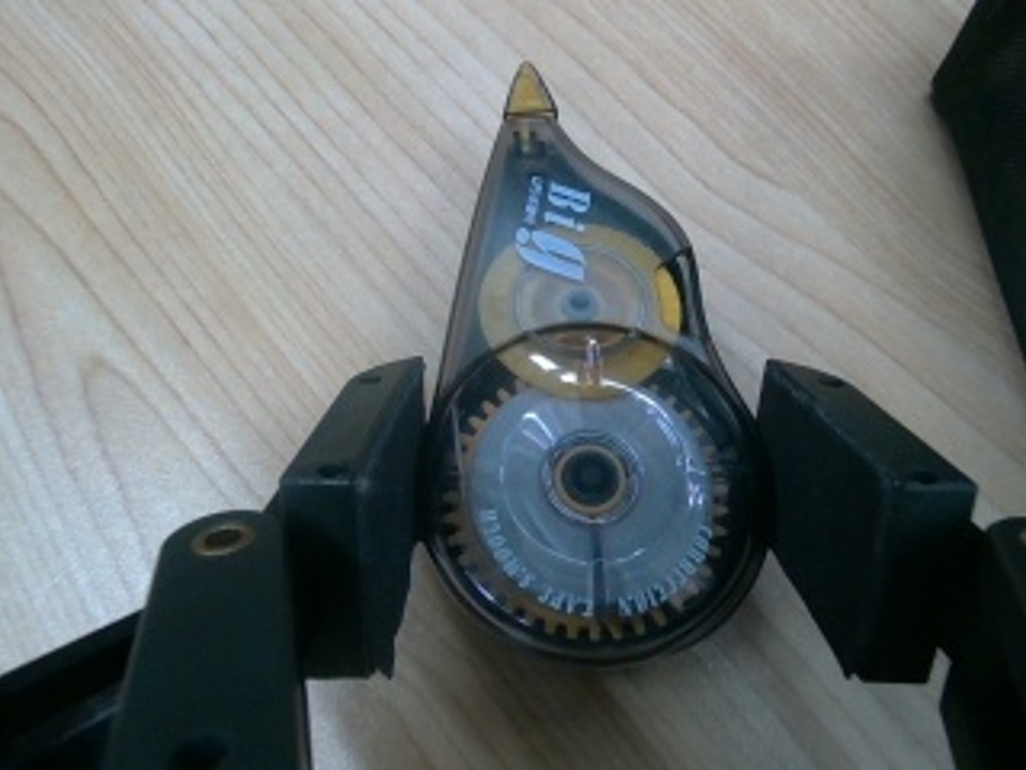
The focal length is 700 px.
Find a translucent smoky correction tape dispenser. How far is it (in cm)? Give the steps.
Pixel: (594, 486)
Opposite edges: (446, 341), (741, 402)
Size in the image = √((741 - 446)² + (402 - 341)²) = 301 px
True size ≈ 4.0 cm
Distance from the camera = focal length × true size / size in the image = 700 × 4.0 / 301 = 9.3 cm
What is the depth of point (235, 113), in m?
0.149
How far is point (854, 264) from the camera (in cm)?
13.9
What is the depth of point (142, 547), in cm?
11.3
